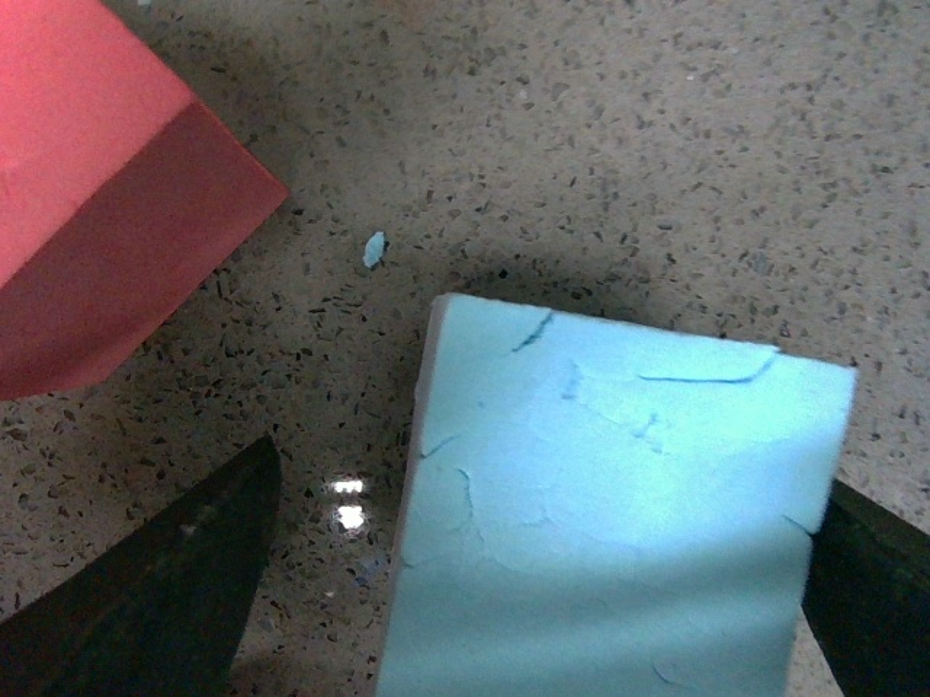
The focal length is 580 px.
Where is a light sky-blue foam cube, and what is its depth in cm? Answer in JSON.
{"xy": [611, 508], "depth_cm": 7.9}
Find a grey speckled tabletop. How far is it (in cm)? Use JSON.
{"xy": [654, 174], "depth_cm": 13.5}
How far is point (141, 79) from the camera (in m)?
0.070
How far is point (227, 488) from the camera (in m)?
0.083
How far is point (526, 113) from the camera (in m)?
0.131
